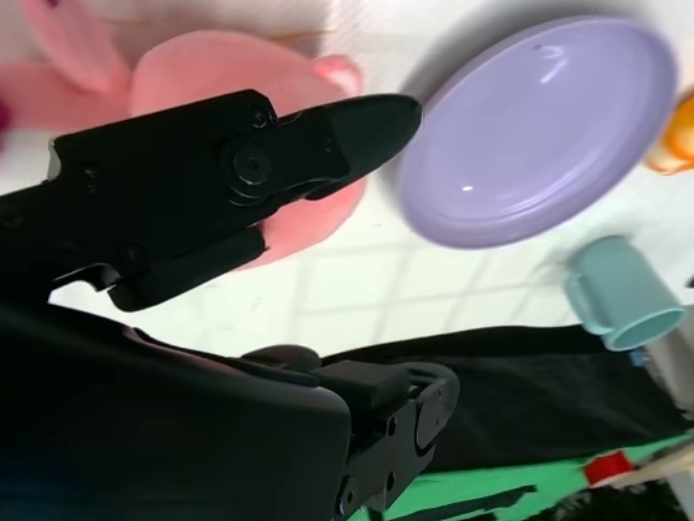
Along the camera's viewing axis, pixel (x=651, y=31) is 286 millimeters out.
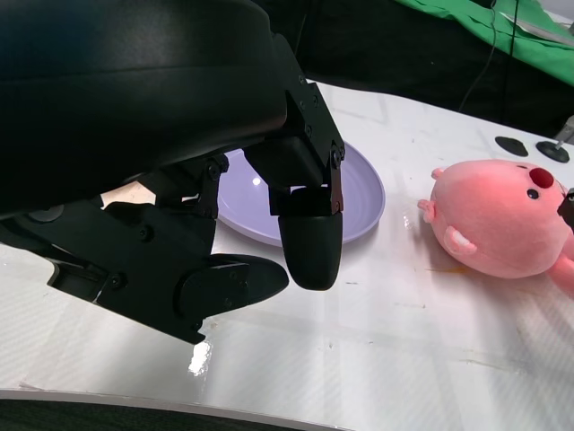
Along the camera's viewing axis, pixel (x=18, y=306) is 222 millimeters out.
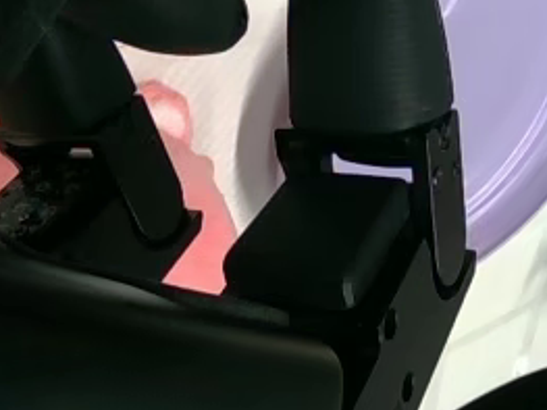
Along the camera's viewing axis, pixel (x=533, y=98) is 402 millimeters out.
